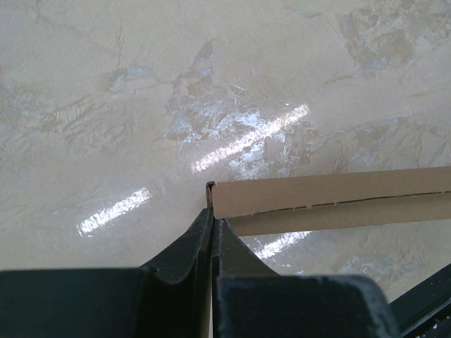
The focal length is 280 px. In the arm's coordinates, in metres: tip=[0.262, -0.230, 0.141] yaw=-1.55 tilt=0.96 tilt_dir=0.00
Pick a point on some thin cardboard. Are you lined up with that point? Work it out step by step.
Thin cardboard: at (275, 205)
Going straight down, the gripper lands at: (215, 210)
Gap right in the image ≈ 0.032 m
Gap up in the image ≈ 0.006 m
Image right, in the arm's axes = (cos(yaw), sin(yaw)) = (cos(-1.55), sin(-1.55)) = (0.021, -1.000)
Image up, in the arm's axes = (-sin(yaw), cos(yaw)) = (1.000, 0.021)
Move = gap right × image right + gap up × image up = 0.032 × (0.021, -1.000) + 0.006 × (1.000, 0.021) = (0.007, -0.032) m
Goal = tip + move = (0.262, -0.230) + (0.007, -0.032) = (0.269, -0.262) m
Length of the move = √(0.007² + (-0.032)²) = 0.033 m
Lined up (within 0.02 m)? 0.033 ≥ 0.02, so no
